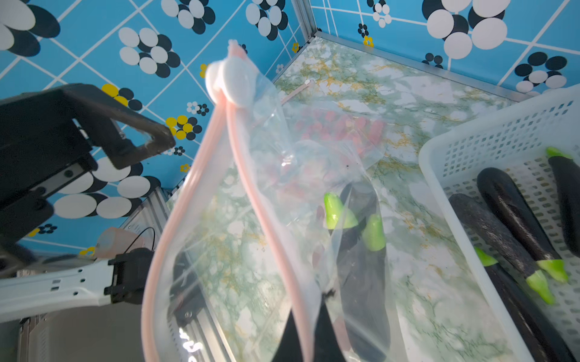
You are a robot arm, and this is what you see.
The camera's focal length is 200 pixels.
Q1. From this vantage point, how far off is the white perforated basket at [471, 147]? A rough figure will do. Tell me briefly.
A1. The white perforated basket at [471, 147] sits about 32 cm away.

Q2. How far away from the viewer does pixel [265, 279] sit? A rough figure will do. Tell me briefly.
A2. 42 cm, roughly.

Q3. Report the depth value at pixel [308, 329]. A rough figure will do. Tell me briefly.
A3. 6 cm, roughly.

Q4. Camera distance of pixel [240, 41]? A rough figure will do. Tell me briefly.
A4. Maybe 58 cm.

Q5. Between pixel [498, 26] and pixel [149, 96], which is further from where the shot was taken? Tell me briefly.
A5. It would be pixel [149, 96].

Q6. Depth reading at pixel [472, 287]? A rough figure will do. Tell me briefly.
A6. Looks like 31 cm.

